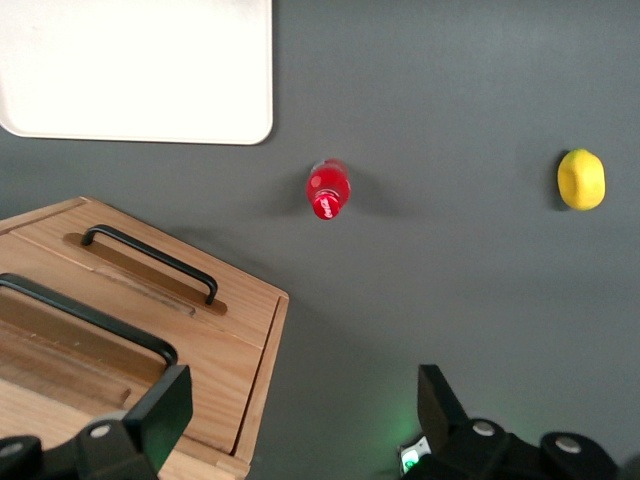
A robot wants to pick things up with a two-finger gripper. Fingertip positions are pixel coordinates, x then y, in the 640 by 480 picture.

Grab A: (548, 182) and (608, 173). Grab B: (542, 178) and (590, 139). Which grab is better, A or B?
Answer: A

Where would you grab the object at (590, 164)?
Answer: [[550, 187], [607, 169]]

